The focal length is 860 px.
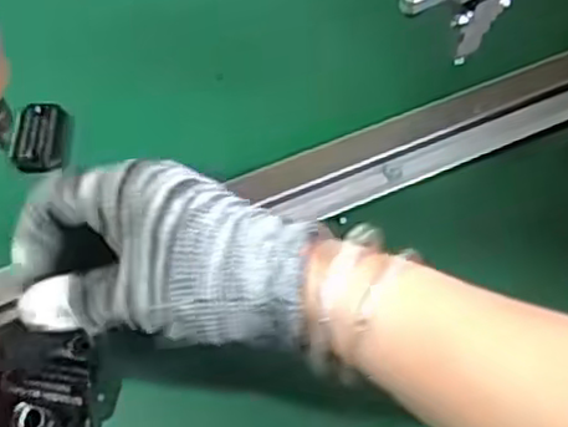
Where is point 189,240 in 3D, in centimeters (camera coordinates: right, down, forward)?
(-3.6, 1.0, 32.6)

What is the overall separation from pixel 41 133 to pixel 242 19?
0.164 meters

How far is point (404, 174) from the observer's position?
0.460 meters

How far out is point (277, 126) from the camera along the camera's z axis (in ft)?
1.833

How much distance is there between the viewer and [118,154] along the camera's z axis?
56.0 cm

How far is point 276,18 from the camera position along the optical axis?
21.80 inches

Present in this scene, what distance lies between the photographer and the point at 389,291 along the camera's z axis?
0.984 ft

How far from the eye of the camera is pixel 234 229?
0.327m

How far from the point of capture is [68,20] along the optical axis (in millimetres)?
557

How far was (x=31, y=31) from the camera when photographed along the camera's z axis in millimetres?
559

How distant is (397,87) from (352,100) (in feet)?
0.097

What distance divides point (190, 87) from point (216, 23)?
4.5 cm

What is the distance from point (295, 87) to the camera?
558 millimetres

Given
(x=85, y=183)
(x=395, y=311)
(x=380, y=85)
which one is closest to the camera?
(x=395, y=311)

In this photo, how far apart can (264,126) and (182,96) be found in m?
0.058

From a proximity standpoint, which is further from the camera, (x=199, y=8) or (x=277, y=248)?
(x=199, y=8)

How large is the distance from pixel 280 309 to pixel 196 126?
268mm

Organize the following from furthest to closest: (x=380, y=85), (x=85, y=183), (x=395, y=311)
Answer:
(x=380, y=85), (x=85, y=183), (x=395, y=311)

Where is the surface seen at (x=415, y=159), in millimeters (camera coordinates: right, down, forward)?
(71, -29, 465)

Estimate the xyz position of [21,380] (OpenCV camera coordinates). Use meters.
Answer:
(-0.120, 0.076, 0.390)

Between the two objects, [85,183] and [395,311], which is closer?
[395,311]
